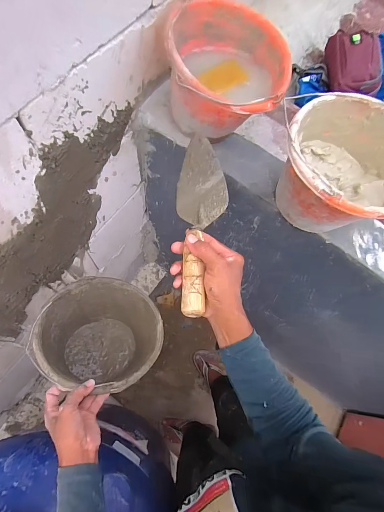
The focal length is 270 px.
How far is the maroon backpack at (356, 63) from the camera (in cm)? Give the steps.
Edges: (361, 30), (361, 94)
True span: about 16.4 cm
Apparent span = 94 - 30 = 64 px
Depth = focal length * true span / apparent span = 270 * 16.4 / 64 = 69.2 cm
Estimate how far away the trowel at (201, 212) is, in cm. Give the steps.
Edges: (199, 136), (199, 317)
True span: about 29.1 cm
Apparent span = 317 - 136 = 181 px
Depth = focal length * true span / apparent span = 270 * 29.1 / 181 = 43.4 cm
